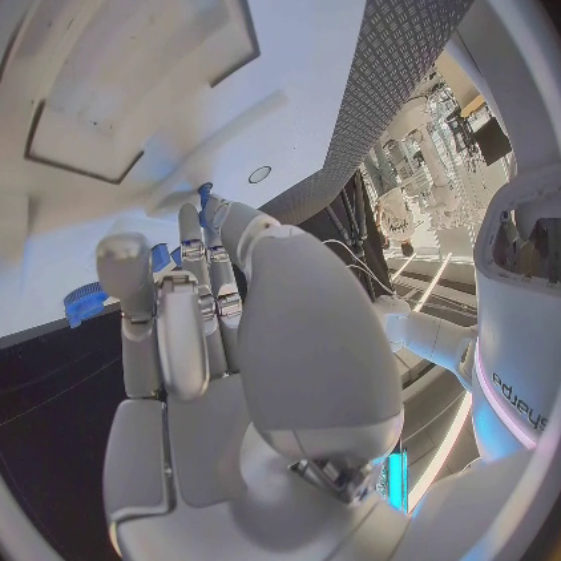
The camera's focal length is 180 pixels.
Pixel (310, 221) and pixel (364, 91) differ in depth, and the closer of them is pixel (364, 91).
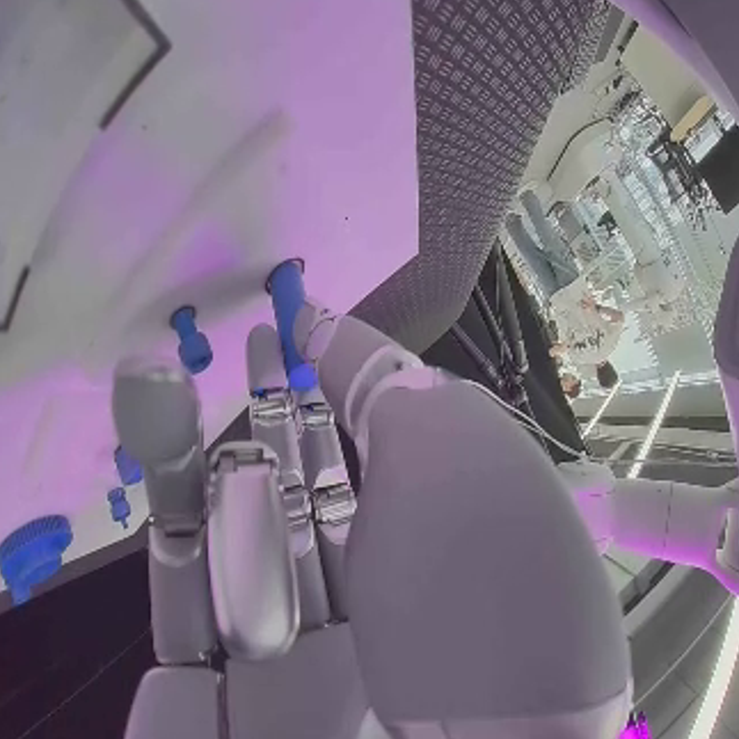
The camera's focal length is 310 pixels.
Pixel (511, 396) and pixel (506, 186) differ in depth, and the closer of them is pixel (506, 186).
